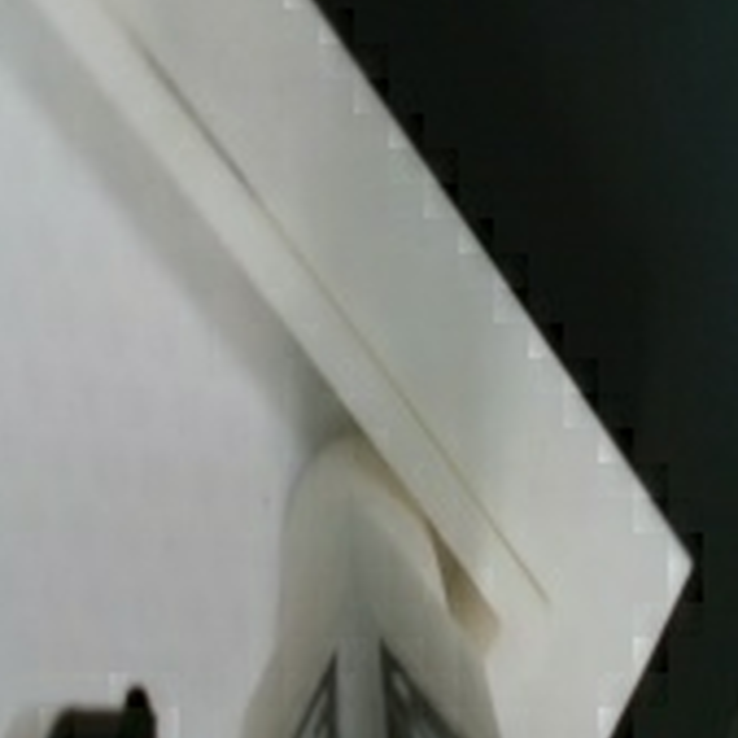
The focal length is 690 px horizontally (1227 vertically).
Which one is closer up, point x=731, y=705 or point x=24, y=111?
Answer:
point x=24, y=111
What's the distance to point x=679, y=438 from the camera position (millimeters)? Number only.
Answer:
155
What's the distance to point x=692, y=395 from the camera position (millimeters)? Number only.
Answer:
153
